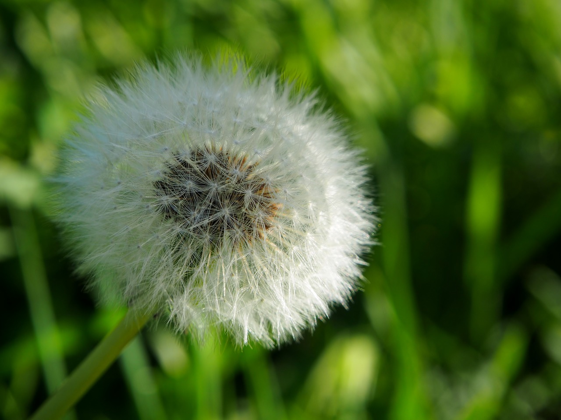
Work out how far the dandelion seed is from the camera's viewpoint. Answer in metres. About 0.106 m.
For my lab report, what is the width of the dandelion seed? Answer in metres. About 0.045 m.
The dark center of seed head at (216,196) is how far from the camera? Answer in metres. About 0.105 m.
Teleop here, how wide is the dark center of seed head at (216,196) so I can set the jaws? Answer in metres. About 0.017 m.
